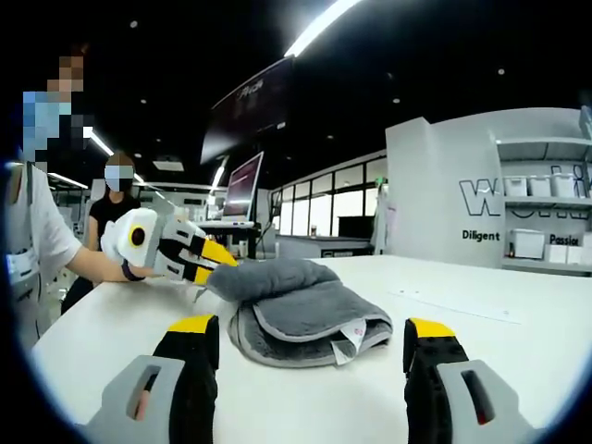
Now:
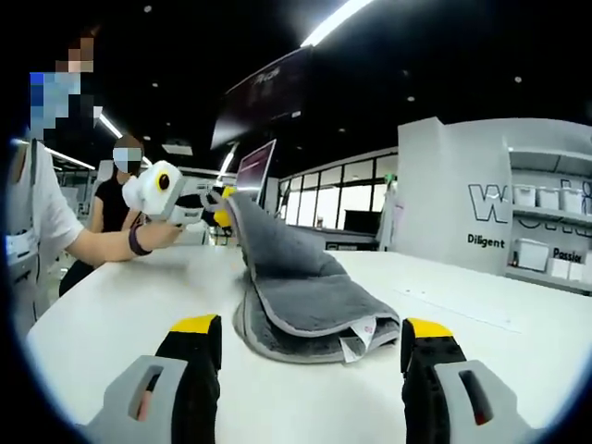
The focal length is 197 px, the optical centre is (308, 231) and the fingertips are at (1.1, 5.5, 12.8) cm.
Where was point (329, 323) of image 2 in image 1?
[319, 327]
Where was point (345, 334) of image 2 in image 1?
[336, 337]
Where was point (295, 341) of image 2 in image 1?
[287, 347]
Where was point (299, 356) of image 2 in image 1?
[291, 361]
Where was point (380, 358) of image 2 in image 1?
[372, 359]
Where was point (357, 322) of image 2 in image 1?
[347, 325]
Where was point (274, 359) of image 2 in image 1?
[267, 364]
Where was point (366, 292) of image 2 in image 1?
[357, 296]
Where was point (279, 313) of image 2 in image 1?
[271, 321]
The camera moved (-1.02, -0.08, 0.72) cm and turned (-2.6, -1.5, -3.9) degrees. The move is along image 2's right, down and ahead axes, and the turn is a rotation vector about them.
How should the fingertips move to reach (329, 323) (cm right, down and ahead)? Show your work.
Same point in image 1: (319, 327)
Lens distortion: too large to triangulate
Estimated depth ≈ 16.3 cm
Right of the camera ≈ 1.9 cm
Down from the camera ≈ 8.2 cm
Offset = (right, down, depth) - fingertips = (1.9, 8.2, 16.3) - (1.1, 5.5, 12.8) = (0.8, 2.7, 3.5) cm
If I closed now, would that point be between the fingertips? no
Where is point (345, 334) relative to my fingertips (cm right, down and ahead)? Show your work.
Same point in image 1: (336, 337)
Lens distortion: too large to triangulate
Estimated depth ≈ 16.2 cm
Right of the camera ≈ 3.4 cm
Down from the camera ≈ 9.5 cm
Offset = (right, down, depth) - fingertips = (3.4, 9.5, 16.2) - (1.1, 5.5, 12.8) = (2.3, 4.0, 3.4) cm
If I closed now, would that point be between the fingertips? no
